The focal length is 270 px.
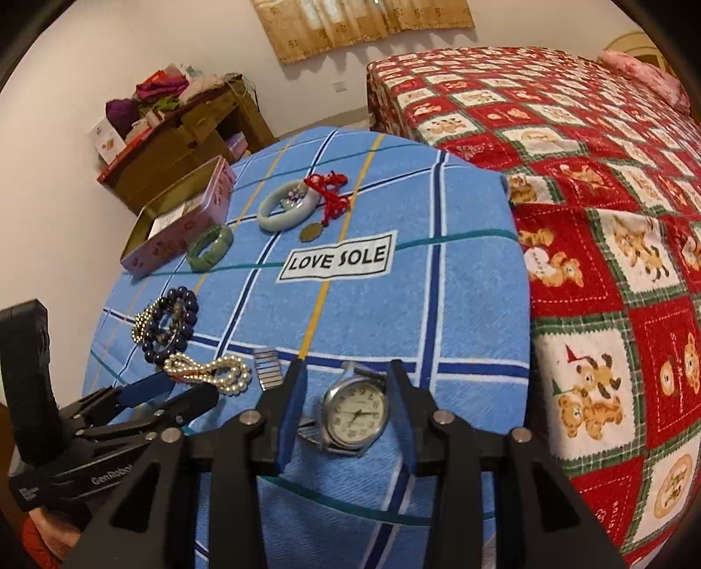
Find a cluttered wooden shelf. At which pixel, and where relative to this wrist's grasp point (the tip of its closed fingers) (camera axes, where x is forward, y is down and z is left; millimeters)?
(175, 135), offset (722, -755, 733)

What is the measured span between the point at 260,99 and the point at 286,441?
2368 millimetres

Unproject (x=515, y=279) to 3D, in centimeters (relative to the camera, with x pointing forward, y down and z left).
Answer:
(12.6, -1.1, -9.6)

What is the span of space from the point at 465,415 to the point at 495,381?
0.02 m

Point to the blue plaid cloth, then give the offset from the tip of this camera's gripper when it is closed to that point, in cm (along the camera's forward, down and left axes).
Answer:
(373,315), offset (2.8, -2.7, -1.7)

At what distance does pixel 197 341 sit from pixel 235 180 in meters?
0.29

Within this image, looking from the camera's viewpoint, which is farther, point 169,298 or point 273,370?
point 169,298

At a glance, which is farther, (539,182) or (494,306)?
(539,182)

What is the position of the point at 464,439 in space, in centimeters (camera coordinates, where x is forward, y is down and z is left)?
(6.3, 4.0, -3.5)

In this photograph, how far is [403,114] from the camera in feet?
1.34

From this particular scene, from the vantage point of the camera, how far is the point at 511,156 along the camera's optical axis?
207mm

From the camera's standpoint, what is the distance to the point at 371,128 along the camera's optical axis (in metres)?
1.27

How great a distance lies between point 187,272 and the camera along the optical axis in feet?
0.95

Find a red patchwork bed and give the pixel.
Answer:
(605, 197)

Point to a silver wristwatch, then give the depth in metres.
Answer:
[354,414], 0.111 metres

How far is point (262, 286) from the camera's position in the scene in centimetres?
21.9

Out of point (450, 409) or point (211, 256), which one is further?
point (211, 256)

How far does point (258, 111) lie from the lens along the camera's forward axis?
5.472 feet

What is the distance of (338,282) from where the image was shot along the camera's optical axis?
0.612ft

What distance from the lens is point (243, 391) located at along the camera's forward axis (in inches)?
6.55

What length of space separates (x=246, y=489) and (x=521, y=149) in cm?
32.3
